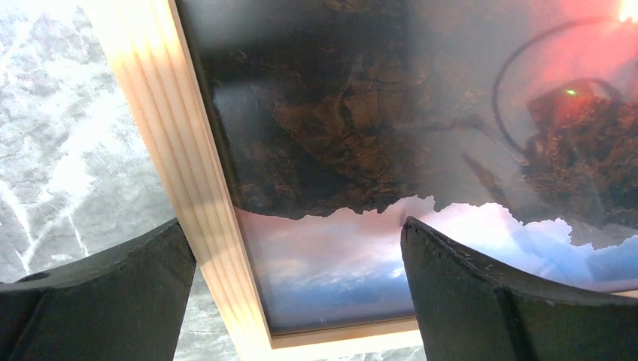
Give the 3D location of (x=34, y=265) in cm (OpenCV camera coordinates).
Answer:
(-14.2, 4.2, 16.1)

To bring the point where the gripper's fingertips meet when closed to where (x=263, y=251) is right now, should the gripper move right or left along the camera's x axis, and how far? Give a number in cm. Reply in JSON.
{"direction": "left", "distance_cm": 2.1}

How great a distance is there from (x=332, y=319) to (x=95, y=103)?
16.7 cm

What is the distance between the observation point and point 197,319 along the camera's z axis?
0.671 ft

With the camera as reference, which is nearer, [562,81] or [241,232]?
[562,81]

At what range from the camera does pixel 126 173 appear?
5.19 inches

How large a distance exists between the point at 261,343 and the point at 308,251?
0.238ft

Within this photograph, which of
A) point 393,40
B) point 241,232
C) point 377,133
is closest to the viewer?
point 393,40

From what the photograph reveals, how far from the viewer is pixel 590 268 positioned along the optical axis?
19.6 centimetres

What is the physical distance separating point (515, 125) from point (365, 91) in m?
0.065

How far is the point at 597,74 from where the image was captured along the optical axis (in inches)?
4.75

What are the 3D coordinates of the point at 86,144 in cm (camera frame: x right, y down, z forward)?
(-8.8, -1.5, 12.2)

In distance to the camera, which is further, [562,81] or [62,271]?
[562,81]

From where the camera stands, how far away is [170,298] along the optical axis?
11.1cm

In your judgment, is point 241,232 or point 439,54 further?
point 241,232

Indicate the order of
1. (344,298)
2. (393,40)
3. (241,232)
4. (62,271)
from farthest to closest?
1. (344,298)
2. (241,232)
3. (393,40)
4. (62,271)

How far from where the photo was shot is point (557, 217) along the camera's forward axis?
0.166 m

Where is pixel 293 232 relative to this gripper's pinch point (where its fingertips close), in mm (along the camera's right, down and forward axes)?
(-6, 6, 7)

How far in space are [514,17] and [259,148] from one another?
10.0 cm

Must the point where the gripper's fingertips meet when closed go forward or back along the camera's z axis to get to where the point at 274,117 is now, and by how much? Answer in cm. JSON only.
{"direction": "back", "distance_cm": 2.9}

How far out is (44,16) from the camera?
95mm

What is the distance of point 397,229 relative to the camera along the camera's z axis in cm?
16.1

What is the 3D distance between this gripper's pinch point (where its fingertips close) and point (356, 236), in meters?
0.029

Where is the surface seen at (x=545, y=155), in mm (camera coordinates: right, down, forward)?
(100, -12, 142)

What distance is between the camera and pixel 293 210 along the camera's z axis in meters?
0.148

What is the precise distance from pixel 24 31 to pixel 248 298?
13.5 centimetres

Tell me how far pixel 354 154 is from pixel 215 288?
0.094m
